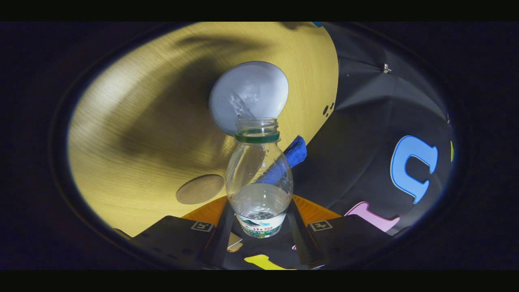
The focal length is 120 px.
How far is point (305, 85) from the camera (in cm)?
23.3
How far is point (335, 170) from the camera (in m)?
0.430
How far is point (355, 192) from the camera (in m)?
0.338
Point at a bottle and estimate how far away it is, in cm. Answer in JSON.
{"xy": [258, 174], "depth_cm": 9.5}
